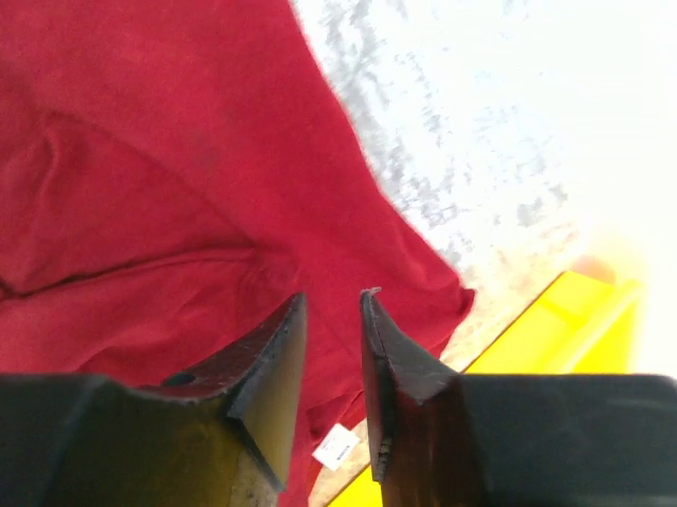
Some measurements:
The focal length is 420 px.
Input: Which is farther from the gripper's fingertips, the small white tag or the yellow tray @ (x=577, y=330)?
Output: the yellow tray
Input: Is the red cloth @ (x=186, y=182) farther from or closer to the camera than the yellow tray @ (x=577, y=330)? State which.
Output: closer
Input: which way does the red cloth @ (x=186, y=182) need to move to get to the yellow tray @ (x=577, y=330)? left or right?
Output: right
